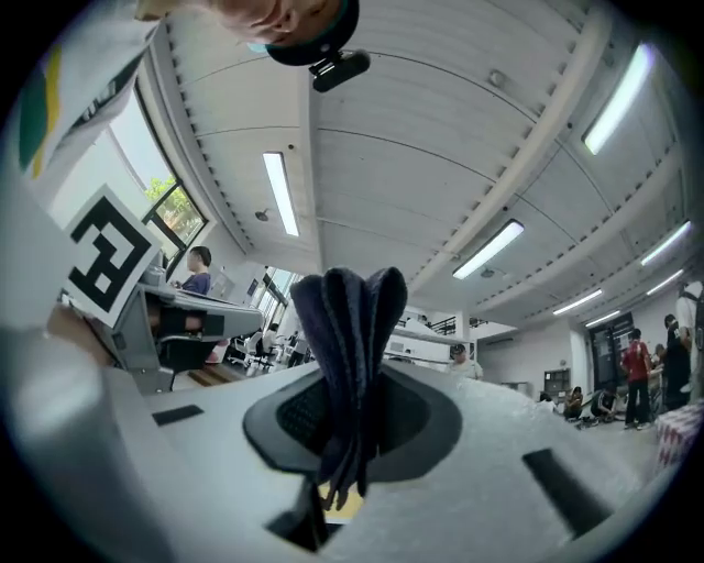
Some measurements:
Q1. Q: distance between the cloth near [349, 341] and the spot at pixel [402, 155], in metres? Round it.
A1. Around 1.80 metres.

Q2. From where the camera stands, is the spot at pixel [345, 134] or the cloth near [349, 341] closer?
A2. The cloth near [349, 341].

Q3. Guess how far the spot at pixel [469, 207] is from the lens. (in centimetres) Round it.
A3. Around 159 centimetres.

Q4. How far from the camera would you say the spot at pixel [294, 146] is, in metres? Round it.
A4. Around 1.45 metres.

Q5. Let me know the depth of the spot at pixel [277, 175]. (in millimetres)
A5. Around 1409 millimetres.

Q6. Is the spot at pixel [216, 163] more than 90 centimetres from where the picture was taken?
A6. Yes.

